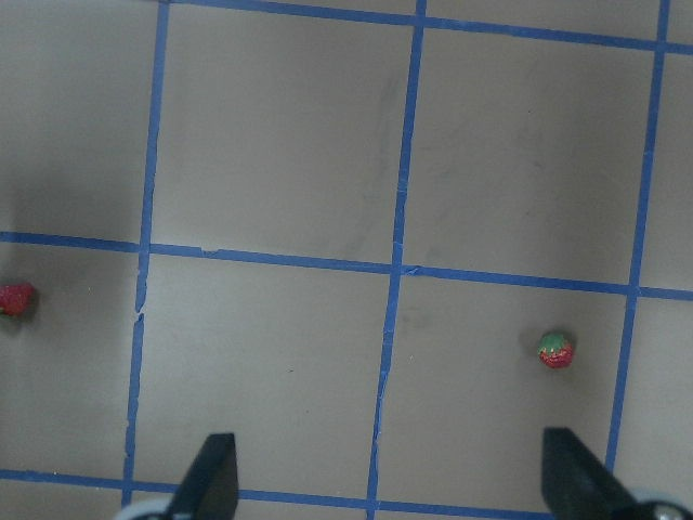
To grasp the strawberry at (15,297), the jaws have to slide left.
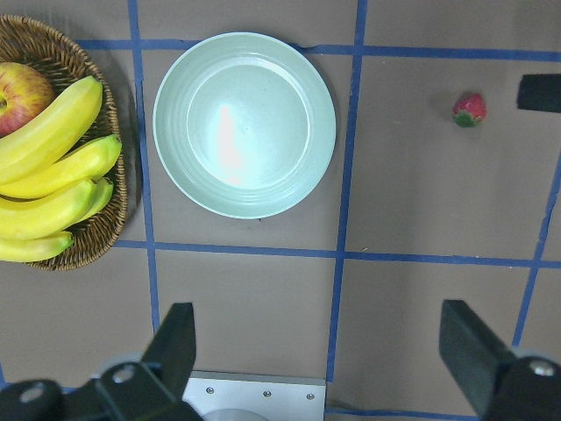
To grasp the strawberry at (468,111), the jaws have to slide right.
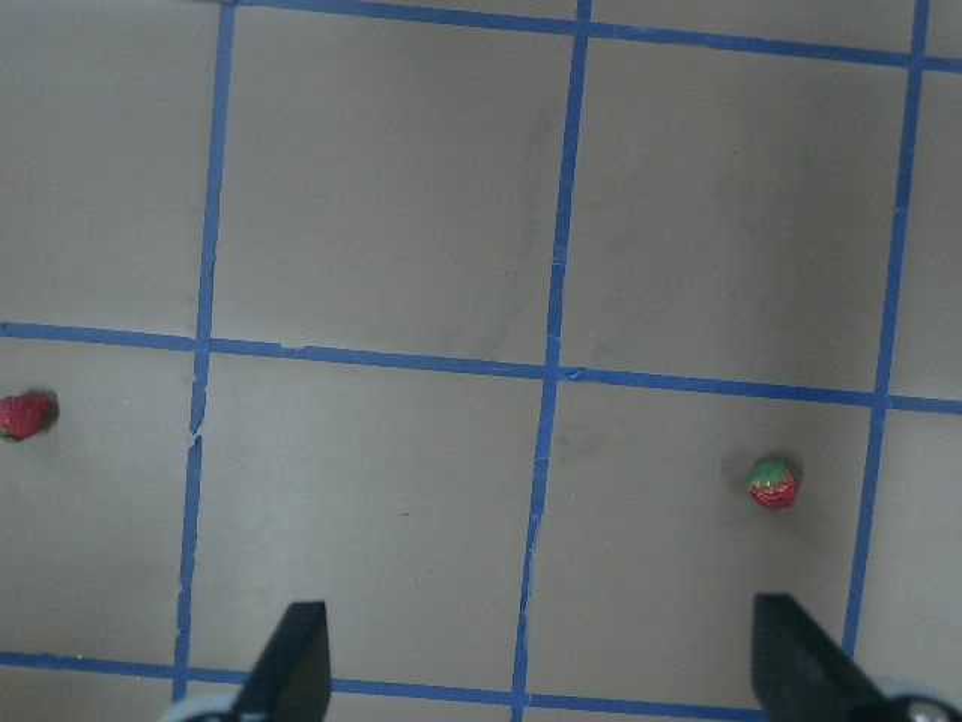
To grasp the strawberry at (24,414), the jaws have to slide left.
